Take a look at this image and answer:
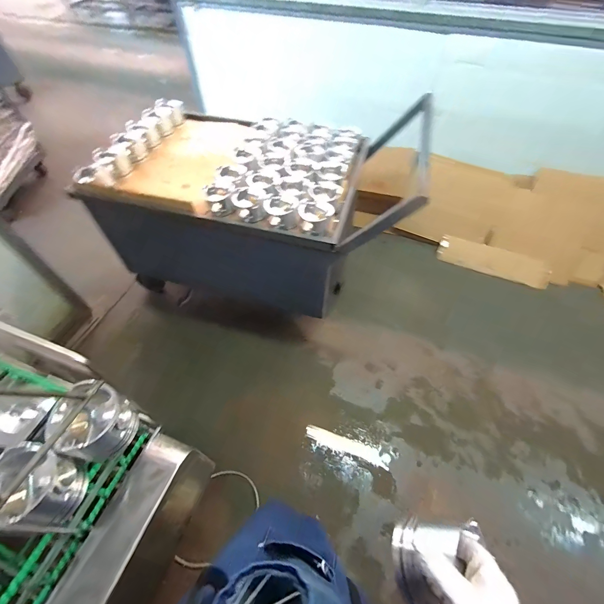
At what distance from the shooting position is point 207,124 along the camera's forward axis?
137.8cm

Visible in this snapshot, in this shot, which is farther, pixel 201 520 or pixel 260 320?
pixel 260 320

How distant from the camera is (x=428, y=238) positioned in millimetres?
1828

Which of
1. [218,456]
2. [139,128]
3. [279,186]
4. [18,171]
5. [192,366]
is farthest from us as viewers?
[18,171]

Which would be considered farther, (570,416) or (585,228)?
(585,228)

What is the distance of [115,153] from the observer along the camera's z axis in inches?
47.98

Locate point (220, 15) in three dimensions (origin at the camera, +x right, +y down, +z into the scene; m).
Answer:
(-0.468, -1.639, 1.725)

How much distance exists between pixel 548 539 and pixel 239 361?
143.7 cm

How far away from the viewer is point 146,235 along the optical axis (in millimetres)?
1429

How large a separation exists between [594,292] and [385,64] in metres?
1.81

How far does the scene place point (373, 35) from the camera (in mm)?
1679

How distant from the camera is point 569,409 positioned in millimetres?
1402

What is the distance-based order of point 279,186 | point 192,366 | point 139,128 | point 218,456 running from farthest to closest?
point 192,366 > point 218,456 > point 139,128 > point 279,186

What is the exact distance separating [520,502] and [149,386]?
1.70 m

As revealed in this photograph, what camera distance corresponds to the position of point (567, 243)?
5.691 feet

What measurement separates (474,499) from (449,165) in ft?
5.07

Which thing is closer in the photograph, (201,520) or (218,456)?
(201,520)

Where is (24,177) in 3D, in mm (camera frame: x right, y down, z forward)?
(-1905, -855, 2069)

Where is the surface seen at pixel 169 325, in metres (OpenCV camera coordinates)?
(-0.716, 0.126, 1.635)

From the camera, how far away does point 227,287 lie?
1597 millimetres

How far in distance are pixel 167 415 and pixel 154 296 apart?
2.059 ft

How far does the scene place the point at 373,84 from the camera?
185.8cm

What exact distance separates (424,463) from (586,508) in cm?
58.0
